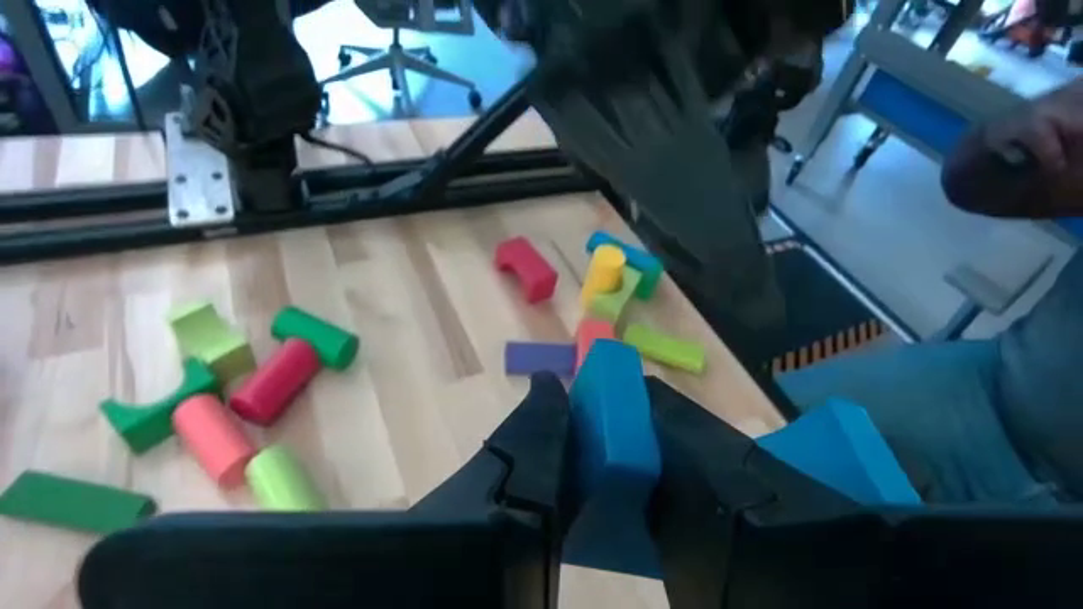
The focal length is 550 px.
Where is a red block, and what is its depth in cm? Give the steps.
Location: (520, 259)
Edge pixels: (502, 244), (551, 296)
Size in the image = sqrt((551 - 502)**2 + (296 - 244)**2) = 71 px
Real size ~ 6.8 cm
Distance from the camera = focal length * real size / size in the image = 550 * 6.8 / 71 = 52.7 cm
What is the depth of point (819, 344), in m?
1.720
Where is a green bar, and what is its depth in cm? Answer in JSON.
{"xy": [276, 474], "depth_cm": 33.6}
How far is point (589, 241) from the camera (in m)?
0.583
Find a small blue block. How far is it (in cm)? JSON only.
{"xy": [618, 459], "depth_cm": 8.0}
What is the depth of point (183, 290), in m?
0.453
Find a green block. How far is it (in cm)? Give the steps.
Location: (61, 501)
Edge pixels: (72, 529), (82, 481)
Size in the image = sqrt((82 - 72)**2 + (529 - 481)**2) = 49 px
Real size ~ 2.7 cm
Distance from the camera = focal length * real size / size in the image = 550 * 2.7 / 49 = 30.3 cm
